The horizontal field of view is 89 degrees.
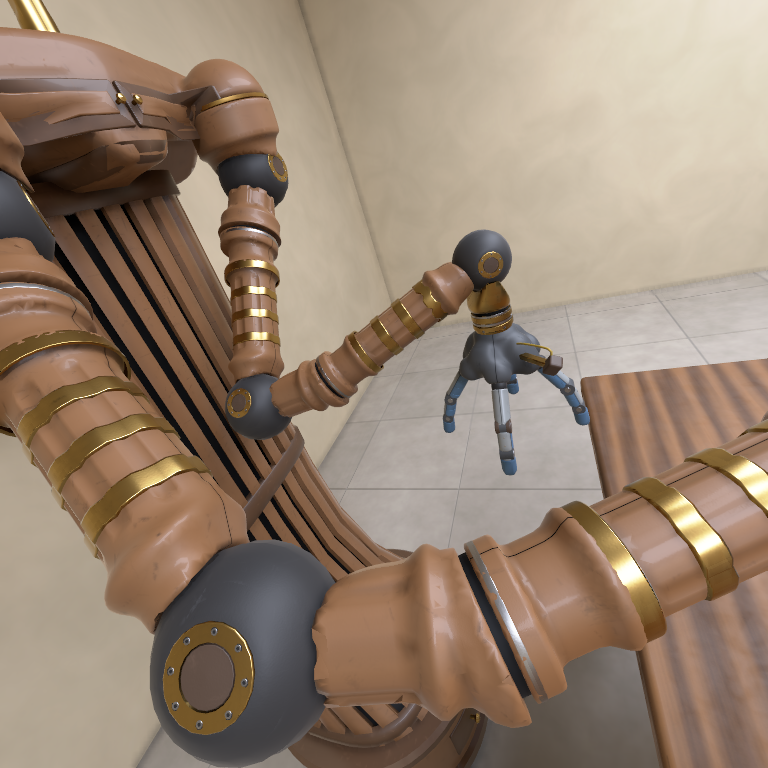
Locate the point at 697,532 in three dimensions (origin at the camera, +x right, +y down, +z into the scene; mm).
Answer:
(153, 72, 190)

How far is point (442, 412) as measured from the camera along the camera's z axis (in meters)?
2.48

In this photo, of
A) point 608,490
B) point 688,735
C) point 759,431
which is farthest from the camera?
point 608,490

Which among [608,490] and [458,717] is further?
[458,717]

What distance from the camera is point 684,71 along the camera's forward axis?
2.38 meters

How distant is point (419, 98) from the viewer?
111.98 inches

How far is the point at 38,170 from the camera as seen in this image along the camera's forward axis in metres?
0.50

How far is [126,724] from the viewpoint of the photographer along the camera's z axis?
1.25 m

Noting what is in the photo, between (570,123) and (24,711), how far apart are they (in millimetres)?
3832

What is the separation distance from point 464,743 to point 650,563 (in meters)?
1.14

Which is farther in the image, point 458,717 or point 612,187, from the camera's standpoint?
point 612,187

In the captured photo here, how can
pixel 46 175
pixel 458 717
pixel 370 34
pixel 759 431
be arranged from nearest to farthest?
pixel 759 431
pixel 46 175
pixel 458 717
pixel 370 34

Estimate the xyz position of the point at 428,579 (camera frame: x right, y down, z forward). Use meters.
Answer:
(0.023, 0.101, 0.201)

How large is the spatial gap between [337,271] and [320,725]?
253.7 cm

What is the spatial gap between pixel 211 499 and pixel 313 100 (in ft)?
10.96

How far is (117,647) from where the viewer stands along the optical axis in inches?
49.16

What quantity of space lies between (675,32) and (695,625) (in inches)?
129.64

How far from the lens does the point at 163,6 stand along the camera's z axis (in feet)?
5.53

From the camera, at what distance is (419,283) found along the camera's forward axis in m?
0.55

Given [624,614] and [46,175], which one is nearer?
[624,614]

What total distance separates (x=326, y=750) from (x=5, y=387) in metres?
1.08

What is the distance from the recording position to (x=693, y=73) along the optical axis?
2.38m

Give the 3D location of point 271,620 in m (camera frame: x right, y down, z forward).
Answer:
(-0.056, 0.118, 0.195)
